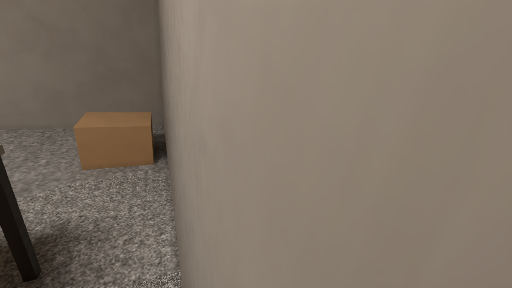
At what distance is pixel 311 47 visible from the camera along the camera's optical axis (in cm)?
10.2

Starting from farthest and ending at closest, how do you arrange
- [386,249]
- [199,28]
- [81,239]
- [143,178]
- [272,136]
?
[143,178], [81,239], [199,28], [272,136], [386,249]

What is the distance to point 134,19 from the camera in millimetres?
2516

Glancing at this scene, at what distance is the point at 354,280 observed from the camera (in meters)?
0.086

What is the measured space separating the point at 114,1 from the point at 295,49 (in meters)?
3.072

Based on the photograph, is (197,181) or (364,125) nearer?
(364,125)

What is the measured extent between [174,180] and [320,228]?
1.269 metres

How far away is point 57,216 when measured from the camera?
4.750ft

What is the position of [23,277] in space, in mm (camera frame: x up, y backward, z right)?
(-608, -1054, -1058)

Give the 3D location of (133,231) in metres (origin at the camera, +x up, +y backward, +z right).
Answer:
(-0.531, -1.405, -0.743)

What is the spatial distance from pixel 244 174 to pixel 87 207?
1800mm

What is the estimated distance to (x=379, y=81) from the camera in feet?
0.236

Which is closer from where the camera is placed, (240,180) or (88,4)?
(240,180)

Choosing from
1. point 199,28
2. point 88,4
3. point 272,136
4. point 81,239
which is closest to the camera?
point 272,136

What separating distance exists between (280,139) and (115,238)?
1.567 metres

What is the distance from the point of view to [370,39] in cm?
7.4

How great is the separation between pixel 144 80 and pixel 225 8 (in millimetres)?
2953

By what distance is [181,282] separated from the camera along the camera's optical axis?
3.757 feet

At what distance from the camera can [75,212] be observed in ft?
4.905

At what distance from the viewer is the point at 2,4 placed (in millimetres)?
2113

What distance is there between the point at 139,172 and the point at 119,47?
1.518 m

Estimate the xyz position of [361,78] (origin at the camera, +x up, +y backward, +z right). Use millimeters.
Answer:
(22, -78, 36)

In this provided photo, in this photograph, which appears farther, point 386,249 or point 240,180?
point 240,180
